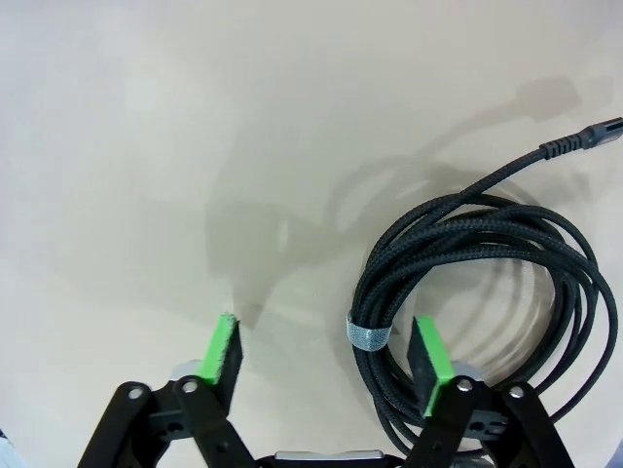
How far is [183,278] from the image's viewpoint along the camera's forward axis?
0.151m

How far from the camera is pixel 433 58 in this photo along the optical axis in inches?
4.67

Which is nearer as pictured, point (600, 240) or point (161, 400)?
point (161, 400)

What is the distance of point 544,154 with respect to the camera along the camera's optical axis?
0.109m

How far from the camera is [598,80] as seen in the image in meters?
0.113

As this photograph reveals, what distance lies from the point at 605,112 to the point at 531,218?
72mm

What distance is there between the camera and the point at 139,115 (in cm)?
13.0

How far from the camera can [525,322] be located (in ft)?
0.496

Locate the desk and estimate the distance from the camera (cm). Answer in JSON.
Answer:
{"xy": [128, 146], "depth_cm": 13.4}

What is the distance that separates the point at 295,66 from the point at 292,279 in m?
0.086

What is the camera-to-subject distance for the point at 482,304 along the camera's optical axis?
149 mm

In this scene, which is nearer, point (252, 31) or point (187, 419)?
point (187, 419)

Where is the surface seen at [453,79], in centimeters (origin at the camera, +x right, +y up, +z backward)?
(5.4, 6.3, -12.1)

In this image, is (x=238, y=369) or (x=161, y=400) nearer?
(x=161, y=400)

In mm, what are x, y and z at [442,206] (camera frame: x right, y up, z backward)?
(47, 13, -123)

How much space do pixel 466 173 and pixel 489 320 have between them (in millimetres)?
71

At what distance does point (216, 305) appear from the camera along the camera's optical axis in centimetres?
15.4

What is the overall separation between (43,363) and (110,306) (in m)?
0.093
